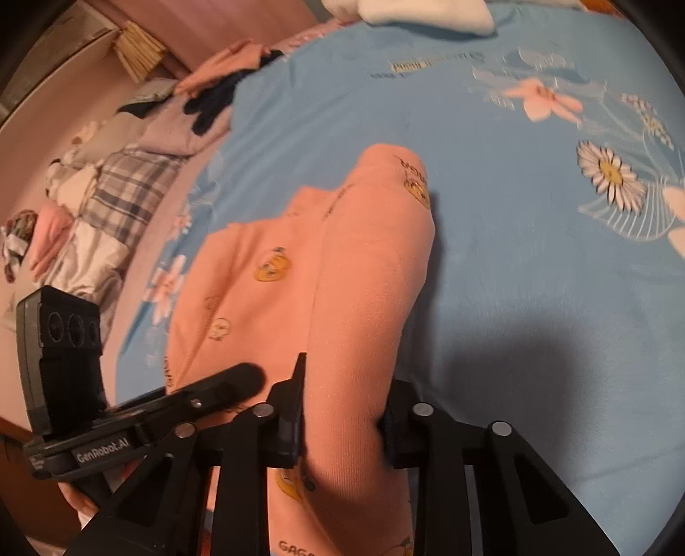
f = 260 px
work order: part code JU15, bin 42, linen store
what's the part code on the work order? JU15
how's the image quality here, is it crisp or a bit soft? it's a bit soft and grainy, with dark corners around the edges.
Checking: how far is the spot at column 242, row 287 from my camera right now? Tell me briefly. The spot at column 242, row 287 sits about 6.4 inches away.
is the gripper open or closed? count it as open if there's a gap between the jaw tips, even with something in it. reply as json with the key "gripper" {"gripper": "open"}
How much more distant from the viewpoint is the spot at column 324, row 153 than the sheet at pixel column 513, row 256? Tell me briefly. Just about 5.5 inches.
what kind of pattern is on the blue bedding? flowers and leafy outlines
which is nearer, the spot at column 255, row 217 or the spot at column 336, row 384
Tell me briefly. The spot at column 336, row 384, by the look of it.
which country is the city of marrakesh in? marrakesh is in morocco.
